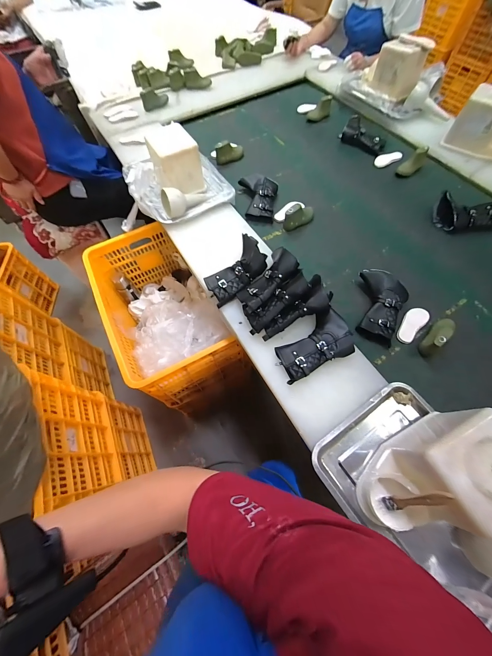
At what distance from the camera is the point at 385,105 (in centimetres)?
111.2

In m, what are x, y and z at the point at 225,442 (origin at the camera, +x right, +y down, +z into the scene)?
(-0.104, 0.588, 1.299)

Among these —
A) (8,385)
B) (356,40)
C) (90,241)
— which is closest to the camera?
(8,385)

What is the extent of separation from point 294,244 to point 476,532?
0.795 m

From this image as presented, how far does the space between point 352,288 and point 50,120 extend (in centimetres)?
121.3

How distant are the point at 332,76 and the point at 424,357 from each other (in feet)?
4.911

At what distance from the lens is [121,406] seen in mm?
1154

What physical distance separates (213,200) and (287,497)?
0.868 m

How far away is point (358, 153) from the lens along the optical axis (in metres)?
1.082

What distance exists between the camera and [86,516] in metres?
0.239

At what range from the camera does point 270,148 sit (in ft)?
3.739

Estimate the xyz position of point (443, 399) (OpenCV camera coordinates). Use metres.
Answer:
(0.543, 0.195, 0.694)

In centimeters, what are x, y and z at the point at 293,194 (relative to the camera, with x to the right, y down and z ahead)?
(19.0, -52.7, 100.1)

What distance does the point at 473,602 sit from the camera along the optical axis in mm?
431

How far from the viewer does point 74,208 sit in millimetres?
1045

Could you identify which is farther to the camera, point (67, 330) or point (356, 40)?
point (356, 40)

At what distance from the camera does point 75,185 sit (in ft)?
3.214

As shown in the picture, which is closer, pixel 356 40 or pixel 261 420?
pixel 261 420

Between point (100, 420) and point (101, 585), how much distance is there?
19.47 inches

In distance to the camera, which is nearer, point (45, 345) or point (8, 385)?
point (8, 385)

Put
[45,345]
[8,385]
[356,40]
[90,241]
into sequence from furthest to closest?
[356,40] > [90,241] > [45,345] > [8,385]

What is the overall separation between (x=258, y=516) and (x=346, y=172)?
47.53 inches

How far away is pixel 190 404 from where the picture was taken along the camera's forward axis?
52.72 inches
